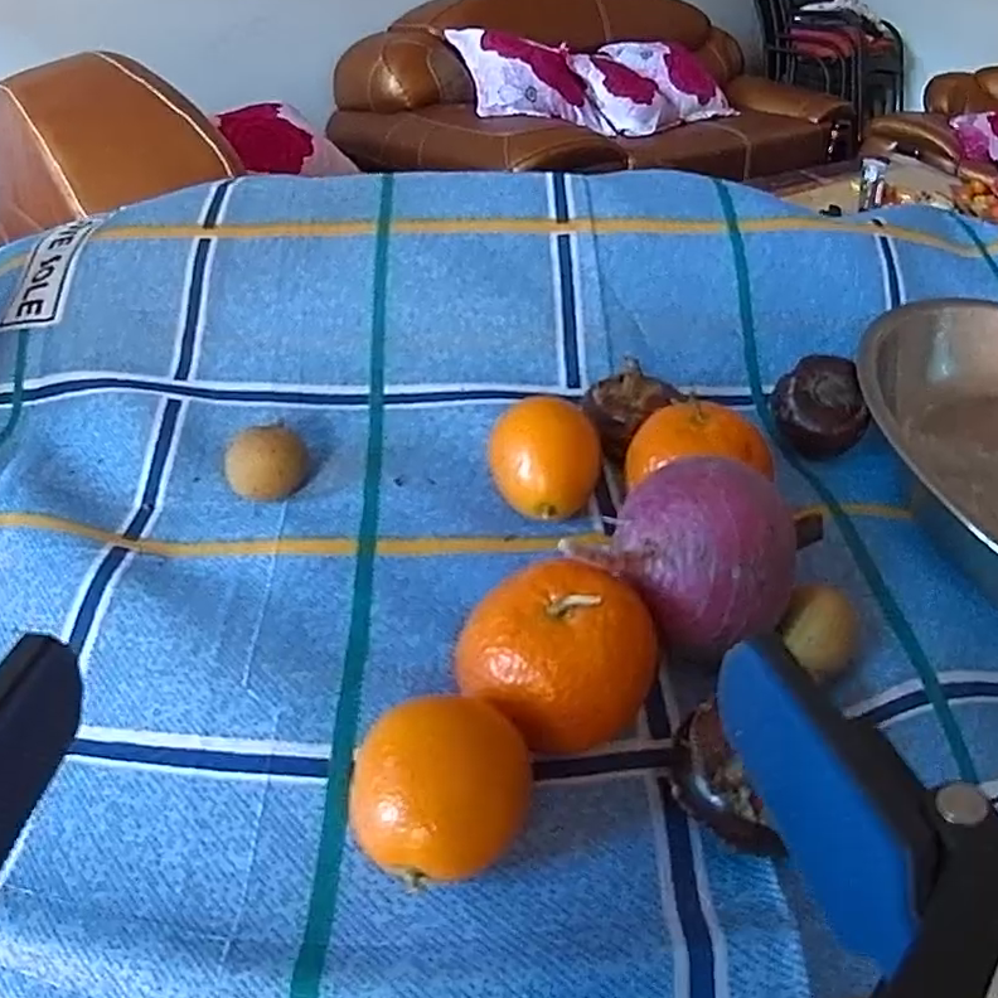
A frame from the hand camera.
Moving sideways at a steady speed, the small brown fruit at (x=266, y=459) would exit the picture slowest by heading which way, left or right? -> Right
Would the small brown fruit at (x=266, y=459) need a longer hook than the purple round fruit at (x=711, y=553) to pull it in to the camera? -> Yes
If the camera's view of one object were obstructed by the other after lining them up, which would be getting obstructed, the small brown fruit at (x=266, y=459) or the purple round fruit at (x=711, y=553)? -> The small brown fruit
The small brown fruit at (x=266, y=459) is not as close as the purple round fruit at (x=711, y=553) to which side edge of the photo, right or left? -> Right
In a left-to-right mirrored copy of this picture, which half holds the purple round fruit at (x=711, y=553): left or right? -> Left
